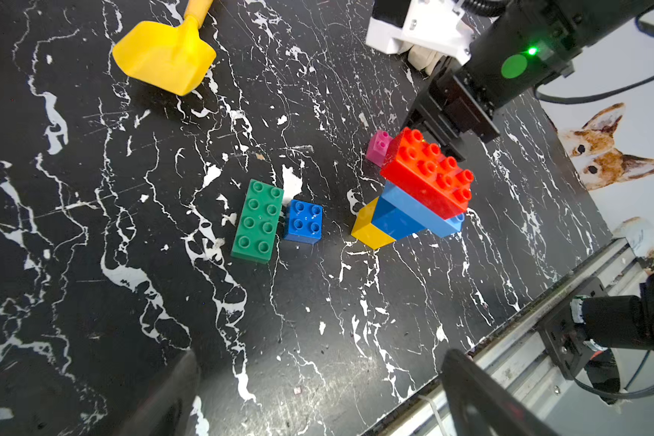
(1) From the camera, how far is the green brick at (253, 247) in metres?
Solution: 0.206 m.
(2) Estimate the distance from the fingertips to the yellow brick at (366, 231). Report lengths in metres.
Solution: 0.166 m.
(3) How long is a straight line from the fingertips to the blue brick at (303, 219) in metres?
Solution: 0.147 m.
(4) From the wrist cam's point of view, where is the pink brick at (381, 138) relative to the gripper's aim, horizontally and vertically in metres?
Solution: 0.070 m to the right, then 0.035 m up.
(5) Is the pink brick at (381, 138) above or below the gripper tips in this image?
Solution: Above.
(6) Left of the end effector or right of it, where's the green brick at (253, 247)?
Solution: Left.
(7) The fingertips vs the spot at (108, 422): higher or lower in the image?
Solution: Higher.
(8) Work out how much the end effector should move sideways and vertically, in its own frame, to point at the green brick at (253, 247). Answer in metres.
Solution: 0.056 m to the left, then 0.023 m down.
